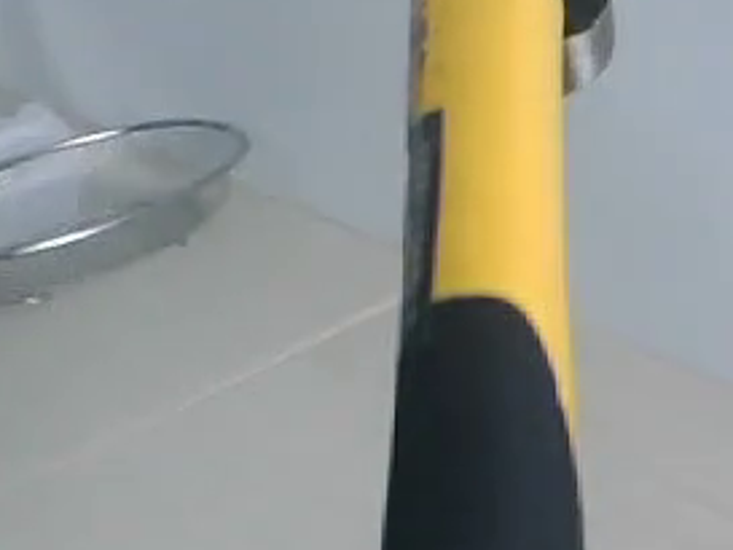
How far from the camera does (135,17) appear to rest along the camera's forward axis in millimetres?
1255

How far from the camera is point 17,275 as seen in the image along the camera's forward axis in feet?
3.64

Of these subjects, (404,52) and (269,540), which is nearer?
(269,540)

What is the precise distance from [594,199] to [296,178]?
362mm

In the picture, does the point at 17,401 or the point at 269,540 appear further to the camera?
the point at 17,401

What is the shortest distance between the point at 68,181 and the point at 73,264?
18.6cm

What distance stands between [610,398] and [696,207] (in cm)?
13.7

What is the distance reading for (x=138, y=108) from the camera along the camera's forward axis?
1324 millimetres

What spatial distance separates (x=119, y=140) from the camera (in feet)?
4.24

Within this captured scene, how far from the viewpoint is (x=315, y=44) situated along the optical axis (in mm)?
1048

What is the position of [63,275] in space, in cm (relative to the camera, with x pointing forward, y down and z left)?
(112.4, 0.1, 24.9)

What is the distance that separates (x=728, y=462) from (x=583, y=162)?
21.7 cm

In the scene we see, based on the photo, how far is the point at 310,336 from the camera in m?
0.98

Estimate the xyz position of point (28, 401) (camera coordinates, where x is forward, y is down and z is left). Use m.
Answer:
(0.969, 0.091, 0.240)

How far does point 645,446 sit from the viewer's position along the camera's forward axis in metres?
0.78

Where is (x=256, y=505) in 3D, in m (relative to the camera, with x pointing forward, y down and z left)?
(0.799, 0.139, 0.066)

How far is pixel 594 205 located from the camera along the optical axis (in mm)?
855

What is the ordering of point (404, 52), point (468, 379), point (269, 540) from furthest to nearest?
point (404, 52) > point (269, 540) > point (468, 379)

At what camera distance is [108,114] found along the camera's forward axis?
4.534 feet

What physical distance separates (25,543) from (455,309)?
735 millimetres

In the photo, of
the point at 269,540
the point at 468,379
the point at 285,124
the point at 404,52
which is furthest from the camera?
the point at 285,124

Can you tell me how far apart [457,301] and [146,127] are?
118.5 cm

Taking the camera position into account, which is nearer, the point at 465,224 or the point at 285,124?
the point at 465,224
